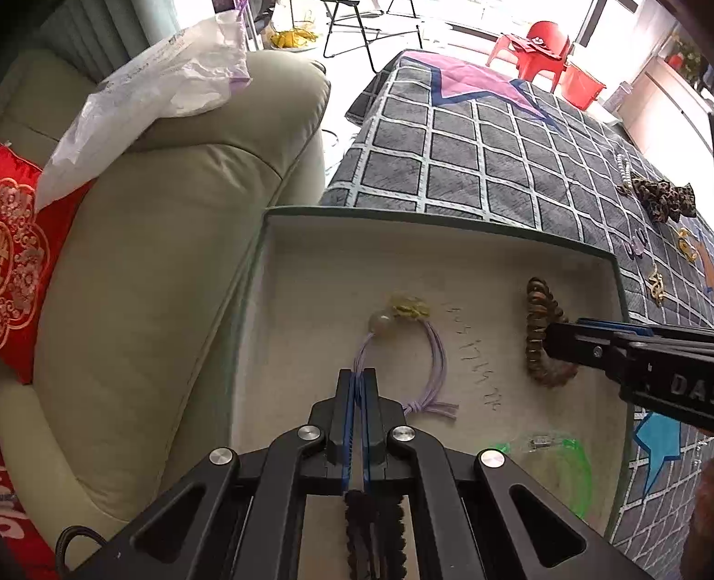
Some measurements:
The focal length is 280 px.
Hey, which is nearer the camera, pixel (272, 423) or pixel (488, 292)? Pixel (272, 423)
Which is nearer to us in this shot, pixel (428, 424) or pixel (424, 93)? Pixel (428, 424)
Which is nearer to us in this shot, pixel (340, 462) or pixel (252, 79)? Pixel (340, 462)
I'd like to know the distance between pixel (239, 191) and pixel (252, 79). 18.3 cm
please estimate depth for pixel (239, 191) 30.8 cm
